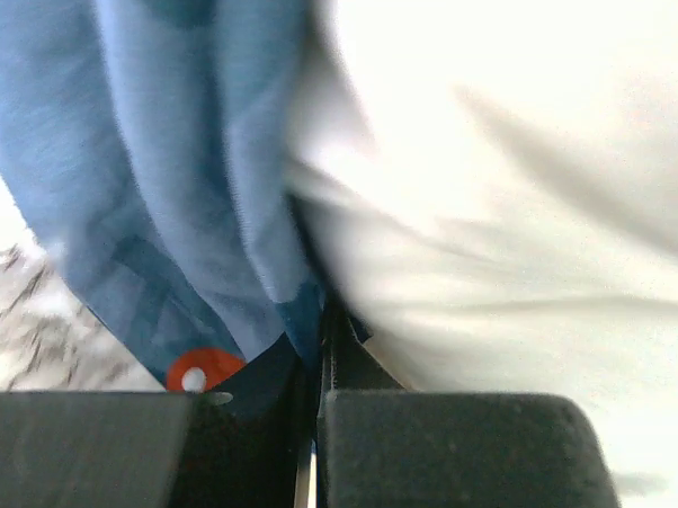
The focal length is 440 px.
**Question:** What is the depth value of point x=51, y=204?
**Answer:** About 5.0 inches.

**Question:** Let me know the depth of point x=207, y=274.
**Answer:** About 5.1 inches.

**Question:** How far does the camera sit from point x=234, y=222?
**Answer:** About 4.8 inches.

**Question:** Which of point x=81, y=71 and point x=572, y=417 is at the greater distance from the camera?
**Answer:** Point x=81, y=71.

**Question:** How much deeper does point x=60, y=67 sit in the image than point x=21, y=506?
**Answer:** About 3.5 inches.

